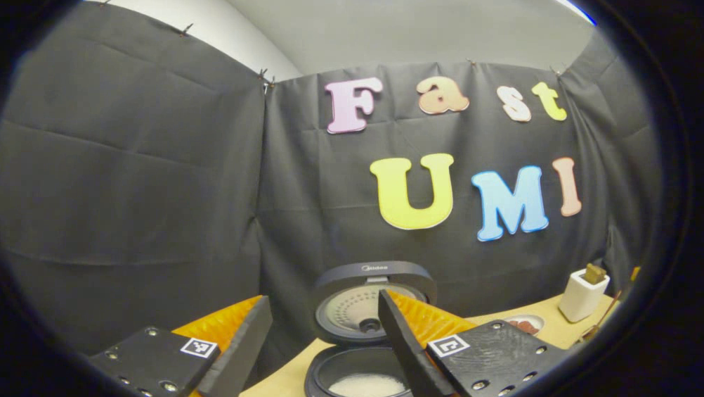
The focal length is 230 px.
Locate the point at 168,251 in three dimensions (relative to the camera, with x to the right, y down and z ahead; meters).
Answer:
(-0.581, 0.215, 0.531)

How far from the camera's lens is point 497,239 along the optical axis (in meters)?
0.775

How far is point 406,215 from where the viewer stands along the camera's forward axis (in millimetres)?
849

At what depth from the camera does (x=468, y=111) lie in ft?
2.865

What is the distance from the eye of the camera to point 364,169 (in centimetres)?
92.5

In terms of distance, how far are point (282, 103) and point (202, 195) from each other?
72.0 cm

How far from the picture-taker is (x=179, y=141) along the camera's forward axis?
607 mm

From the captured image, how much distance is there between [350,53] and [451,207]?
8.090 ft

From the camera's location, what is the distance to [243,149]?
951 millimetres

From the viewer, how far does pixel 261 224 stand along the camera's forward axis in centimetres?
96.7

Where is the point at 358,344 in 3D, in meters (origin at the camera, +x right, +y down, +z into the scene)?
(0.026, 0.354, 0.385)

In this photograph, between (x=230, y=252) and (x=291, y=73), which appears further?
(x=291, y=73)

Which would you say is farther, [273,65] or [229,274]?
[273,65]

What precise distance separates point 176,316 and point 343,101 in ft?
4.175

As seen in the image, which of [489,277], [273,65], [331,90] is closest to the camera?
[489,277]

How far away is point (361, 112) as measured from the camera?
989mm

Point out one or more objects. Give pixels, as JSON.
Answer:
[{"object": "rice cooker", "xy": [360, 391]}]

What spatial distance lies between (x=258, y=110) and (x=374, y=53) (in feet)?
6.381
